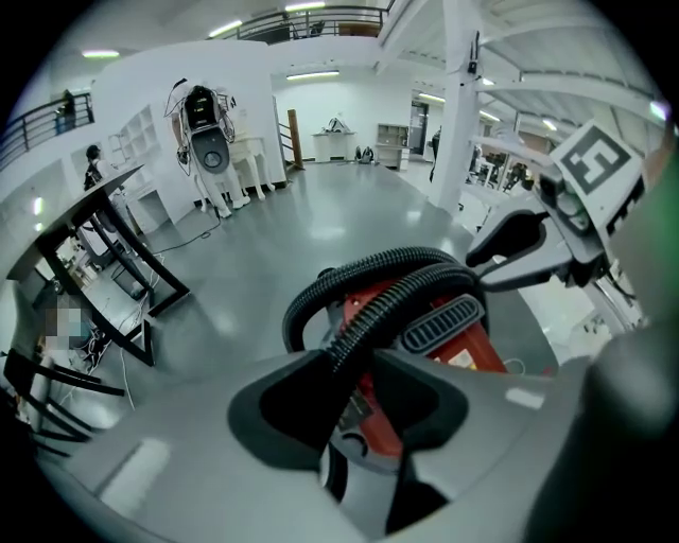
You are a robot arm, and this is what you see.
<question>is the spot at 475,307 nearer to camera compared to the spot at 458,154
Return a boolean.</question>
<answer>True</answer>
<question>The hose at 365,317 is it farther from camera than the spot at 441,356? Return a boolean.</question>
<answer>False</answer>
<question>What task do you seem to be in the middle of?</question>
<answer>I seem to be handling a red device with a black hose.</answer>
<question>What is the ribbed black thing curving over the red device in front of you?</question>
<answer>A flexible hose</answer>
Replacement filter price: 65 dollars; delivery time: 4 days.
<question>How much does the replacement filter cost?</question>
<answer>65 dollars</answer>
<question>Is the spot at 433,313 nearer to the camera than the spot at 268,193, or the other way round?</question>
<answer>spot at 433,313</answer>
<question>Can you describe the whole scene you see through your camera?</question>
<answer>I'm in a bright, white-walled indoor space with a smooth grey floor, and a red device with a ribbed black hose is close in front of me, by my gripper's dark fingers. Another gripper with a black-and-white square marker is on the right, and a dark-framed table with cables beneath it is on the left. Further back are a machine with a dark upper part against the white wall, some shelving, and an upper level with railings.</answer>
